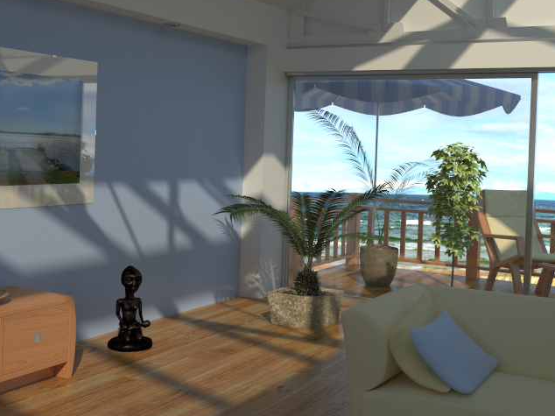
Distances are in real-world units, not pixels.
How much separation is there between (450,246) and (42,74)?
3.05 meters

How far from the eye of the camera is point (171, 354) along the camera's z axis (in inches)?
196

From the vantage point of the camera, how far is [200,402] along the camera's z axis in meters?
4.08

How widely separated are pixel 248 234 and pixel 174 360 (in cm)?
214

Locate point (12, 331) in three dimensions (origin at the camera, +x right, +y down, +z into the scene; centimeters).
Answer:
(-135, 63, 403)

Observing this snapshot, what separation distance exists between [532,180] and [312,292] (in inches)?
75.0

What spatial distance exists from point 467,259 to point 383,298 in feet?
9.48

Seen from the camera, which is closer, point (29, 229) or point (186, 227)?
point (29, 229)

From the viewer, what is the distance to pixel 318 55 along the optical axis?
672 cm

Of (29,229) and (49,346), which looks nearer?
(49,346)

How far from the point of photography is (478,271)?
20.5ft

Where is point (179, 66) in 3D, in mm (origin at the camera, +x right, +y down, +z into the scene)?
(-756, -1088, 5908)

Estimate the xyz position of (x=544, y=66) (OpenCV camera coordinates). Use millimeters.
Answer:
(2020, -1063, 5785)

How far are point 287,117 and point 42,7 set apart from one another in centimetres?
282

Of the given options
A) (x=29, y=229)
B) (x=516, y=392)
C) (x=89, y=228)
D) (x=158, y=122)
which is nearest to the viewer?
(x=516, y=392)

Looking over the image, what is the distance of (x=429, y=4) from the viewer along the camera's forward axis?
630 centimetres

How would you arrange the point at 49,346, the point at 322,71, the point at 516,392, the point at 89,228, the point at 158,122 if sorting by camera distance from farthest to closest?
the point at 322,71 > the point at 158,122 > the point at 89,228 > the point at 49,346 > the point at 516,392

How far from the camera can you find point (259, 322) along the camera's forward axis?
5913mm

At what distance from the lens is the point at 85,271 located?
5.21 meters

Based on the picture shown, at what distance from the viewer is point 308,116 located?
6942 millimetres

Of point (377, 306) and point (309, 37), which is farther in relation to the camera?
point (309, 37)

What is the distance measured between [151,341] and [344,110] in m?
2.74

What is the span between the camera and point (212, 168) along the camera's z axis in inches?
252
